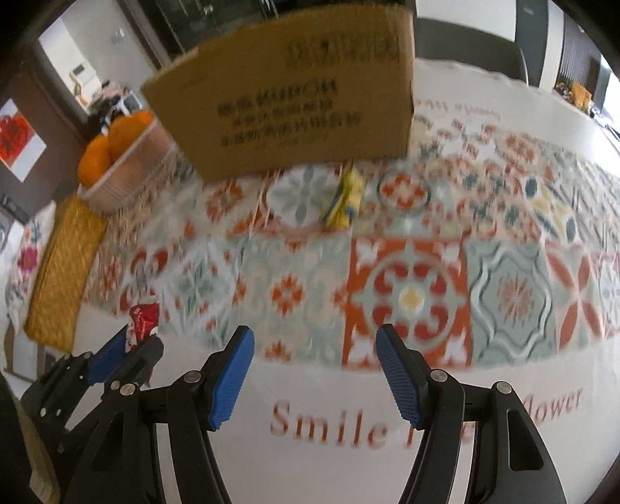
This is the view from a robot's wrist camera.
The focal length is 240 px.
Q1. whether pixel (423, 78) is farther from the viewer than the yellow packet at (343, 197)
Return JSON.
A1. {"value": true}

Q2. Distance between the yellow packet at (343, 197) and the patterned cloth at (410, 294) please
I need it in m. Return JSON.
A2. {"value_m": 0.090}

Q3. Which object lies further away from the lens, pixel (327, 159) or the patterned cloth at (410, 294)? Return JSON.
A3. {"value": "pixel (327, 159)"}

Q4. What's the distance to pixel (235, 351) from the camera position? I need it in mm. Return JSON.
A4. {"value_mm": 91}

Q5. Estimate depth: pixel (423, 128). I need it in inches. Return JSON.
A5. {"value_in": 9.1}

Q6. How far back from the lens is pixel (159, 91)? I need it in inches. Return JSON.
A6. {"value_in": 5.3}

